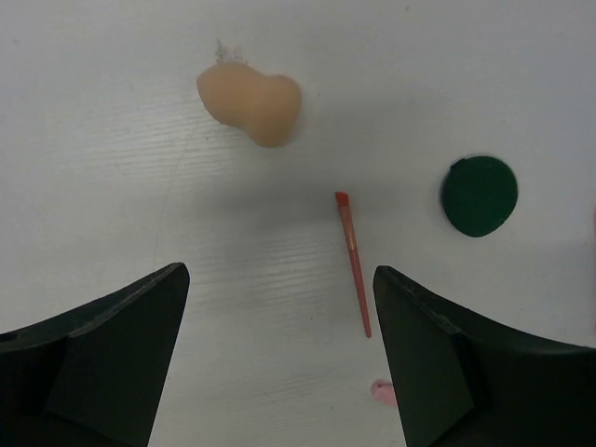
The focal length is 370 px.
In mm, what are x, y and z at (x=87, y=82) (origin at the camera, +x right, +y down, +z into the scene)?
(-116, -82, 202)

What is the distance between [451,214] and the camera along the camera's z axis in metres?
0.232

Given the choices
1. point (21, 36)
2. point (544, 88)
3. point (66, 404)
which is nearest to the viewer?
point (66, 404)

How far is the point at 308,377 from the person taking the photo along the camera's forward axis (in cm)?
25.8

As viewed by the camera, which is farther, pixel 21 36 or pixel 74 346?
pixel 21 36

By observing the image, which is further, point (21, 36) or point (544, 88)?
point (544, 88)

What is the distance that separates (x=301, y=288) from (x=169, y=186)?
0.105 metres

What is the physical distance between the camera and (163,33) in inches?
7.86

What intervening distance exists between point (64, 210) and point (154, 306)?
14.3cm

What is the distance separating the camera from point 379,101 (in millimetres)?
219

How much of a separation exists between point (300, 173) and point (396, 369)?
13.6 cm

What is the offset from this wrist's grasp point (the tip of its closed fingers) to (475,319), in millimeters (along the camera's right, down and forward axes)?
(50, 5, -61)

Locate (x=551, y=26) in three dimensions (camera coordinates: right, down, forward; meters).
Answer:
(0.156, -0.123, 0.218)

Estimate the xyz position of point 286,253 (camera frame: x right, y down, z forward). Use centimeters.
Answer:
(-0.5, 1.6, 23.5)

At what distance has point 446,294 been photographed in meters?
0.253

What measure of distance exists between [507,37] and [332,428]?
28.8 cm

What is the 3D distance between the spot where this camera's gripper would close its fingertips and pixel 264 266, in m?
0.088

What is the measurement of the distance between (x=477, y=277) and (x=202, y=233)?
0.620ft

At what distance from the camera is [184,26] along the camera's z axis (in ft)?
0.656

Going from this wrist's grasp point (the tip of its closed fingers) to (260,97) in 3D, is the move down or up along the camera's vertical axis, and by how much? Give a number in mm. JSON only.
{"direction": "up", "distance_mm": 83}

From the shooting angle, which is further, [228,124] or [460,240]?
[460,240]

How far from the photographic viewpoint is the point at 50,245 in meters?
0.220

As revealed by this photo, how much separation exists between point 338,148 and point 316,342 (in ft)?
0.431

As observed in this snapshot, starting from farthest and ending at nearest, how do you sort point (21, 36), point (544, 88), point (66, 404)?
point (544, 88)
point (21, 36)
point (66, 404)

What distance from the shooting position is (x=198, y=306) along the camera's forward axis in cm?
23.8

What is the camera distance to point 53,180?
0.212 metres

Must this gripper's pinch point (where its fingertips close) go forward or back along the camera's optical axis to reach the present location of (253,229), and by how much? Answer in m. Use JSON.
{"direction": "forward", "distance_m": 0.080}
